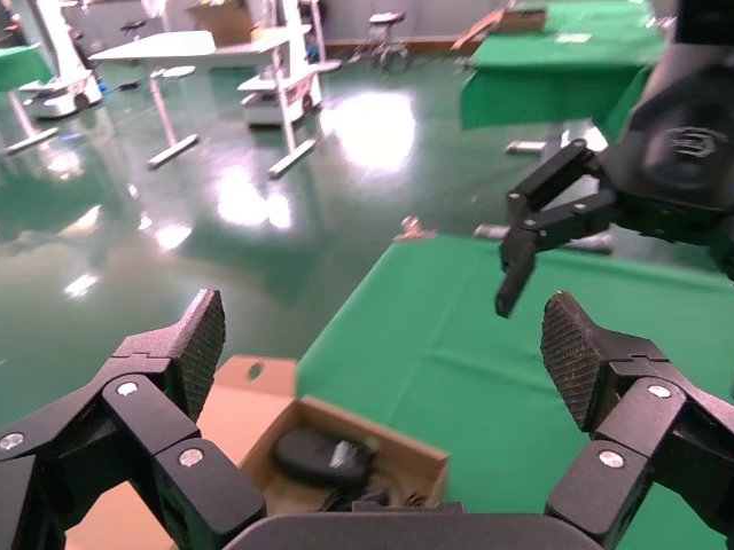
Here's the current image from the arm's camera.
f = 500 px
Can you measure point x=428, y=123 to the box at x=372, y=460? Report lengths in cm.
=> They're about 290.2 centimeters apart.
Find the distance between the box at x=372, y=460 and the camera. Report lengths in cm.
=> About 51.8 centimeters from the camera.
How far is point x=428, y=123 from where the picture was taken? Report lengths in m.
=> About 3.156 meters from the camera.
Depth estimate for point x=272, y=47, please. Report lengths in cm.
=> Depth: 231.4 centimeters.
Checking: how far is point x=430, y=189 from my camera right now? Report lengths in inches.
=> 96.5 inches or so.
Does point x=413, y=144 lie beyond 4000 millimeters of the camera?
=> no
